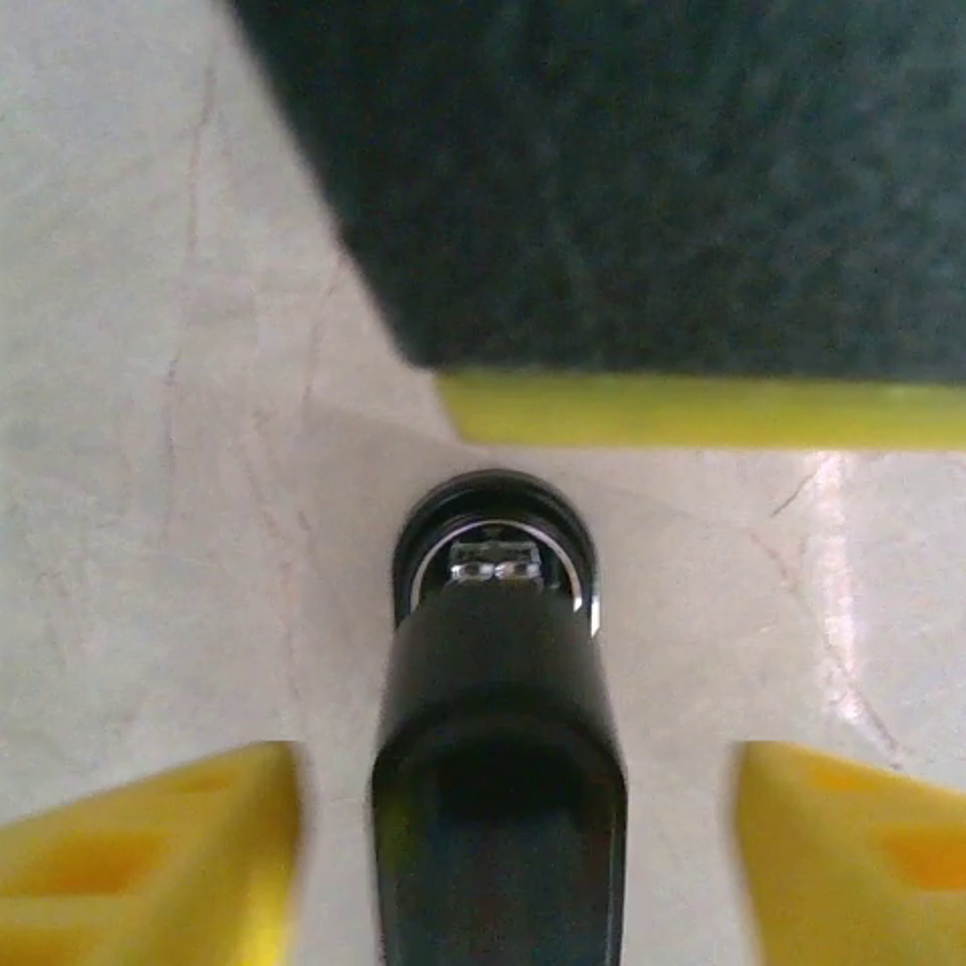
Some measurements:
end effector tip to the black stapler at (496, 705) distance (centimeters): 1.9
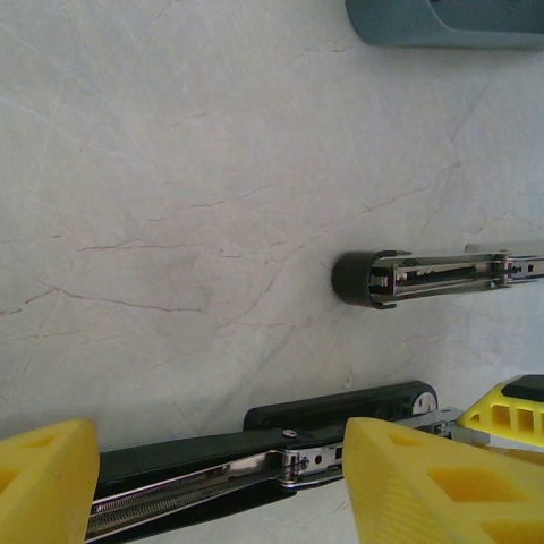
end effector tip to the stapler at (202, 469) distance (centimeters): 7.3
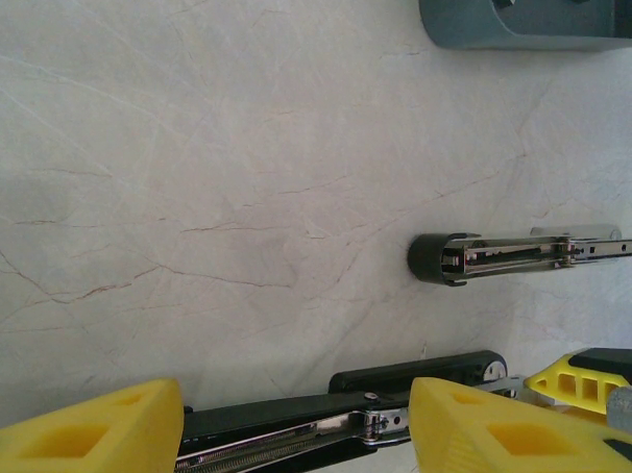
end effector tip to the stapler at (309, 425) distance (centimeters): 8.3
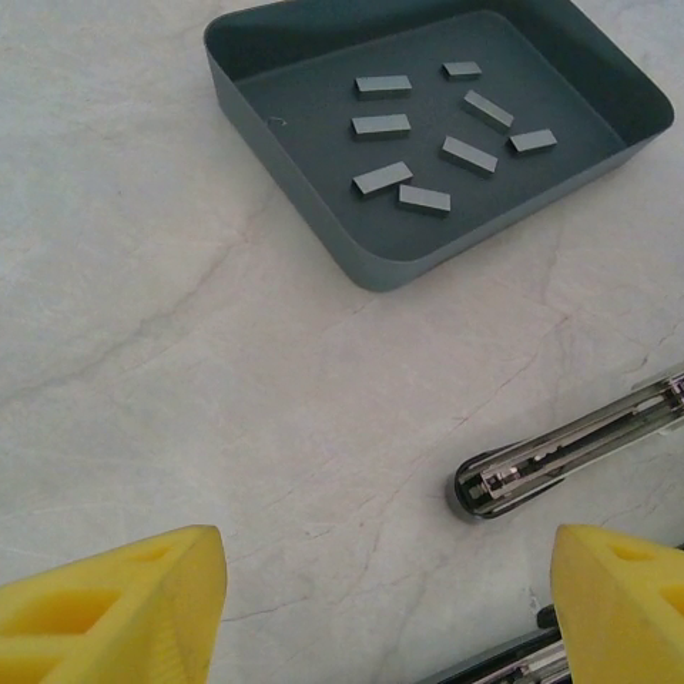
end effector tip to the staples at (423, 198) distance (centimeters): 26.9
